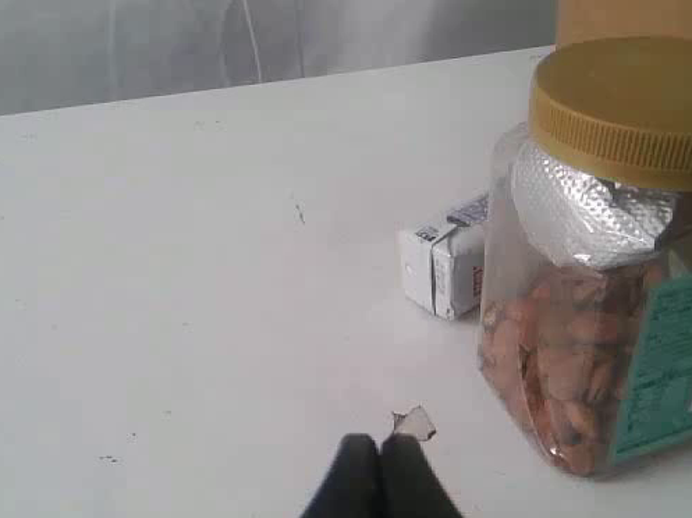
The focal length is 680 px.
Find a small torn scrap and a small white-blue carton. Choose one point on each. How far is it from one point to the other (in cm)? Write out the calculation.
Small torn scrap: pixel (415, 424), depth ≈ 32.1 cm
Small white-blue carton: pixel (444, 265), depth ≈ 35.2 cm
Difference across the image ≈ 7.8 cm
Depth difference = 35.2 - 32.1 = 3.1 cm
Distance = √(difference across the image² + depth difference²) = √(7.8² + 3.1²) = 8.4 cm
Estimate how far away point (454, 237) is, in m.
0.357
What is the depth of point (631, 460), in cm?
29.8
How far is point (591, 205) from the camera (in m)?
0.223
